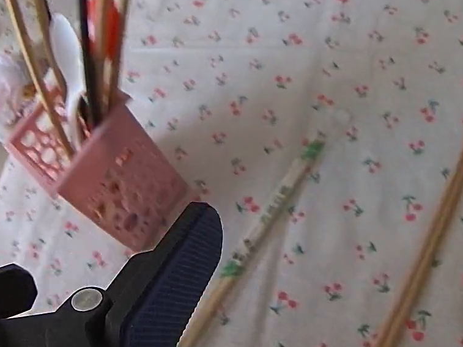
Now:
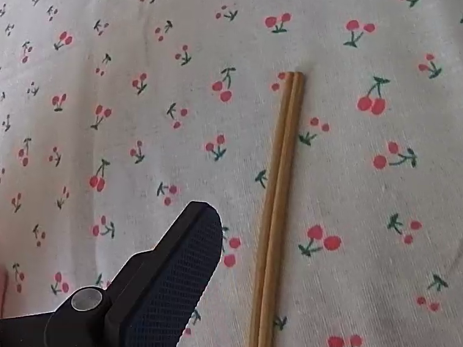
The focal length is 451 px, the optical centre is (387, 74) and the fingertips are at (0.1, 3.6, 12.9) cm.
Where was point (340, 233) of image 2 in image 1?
out of view
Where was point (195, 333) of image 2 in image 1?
[368, 259]
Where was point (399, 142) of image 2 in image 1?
out of view
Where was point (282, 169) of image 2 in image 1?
[461, 171]
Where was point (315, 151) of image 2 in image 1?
out of view
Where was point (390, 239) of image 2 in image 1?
out of view
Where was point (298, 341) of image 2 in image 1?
[444, 275]
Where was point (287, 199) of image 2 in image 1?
[460, 189]
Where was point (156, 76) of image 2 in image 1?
[376, 91]
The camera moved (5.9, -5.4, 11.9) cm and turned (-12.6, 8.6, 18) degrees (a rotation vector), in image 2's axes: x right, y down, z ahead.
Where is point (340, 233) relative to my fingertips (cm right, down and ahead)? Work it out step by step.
Match in image 1: out of view, so can't triangulate
Depth by eye: about 17.5 cm
Right of the camera: about -1.9 cm
Down from the camera: about 6.5 cm
From the fingertips = (right, down, depth) - fingertips = (-1.9, 6.5, 17.5) - (0.1, 3.6, 12.9) = (-2.0, 2.9, 4.6) cm
Would closing now pinch that exact spot? no
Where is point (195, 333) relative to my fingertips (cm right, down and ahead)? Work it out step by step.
Match in image 1: (368, 259)
Lens distortion: too large to triangulate
Depth by eye: about 16.1 cm
Right of the camera: about -8.4 cm
Down from the camera: about 11.4 cm
From the fingertips = (right, down, depth) - fingertips = (-8.4, 11.4, 16.1) - (0.1, 3.6, 12.9) = (-8.5, 7.8, 3.2) cm
Would closing now pinch that exact spot? no
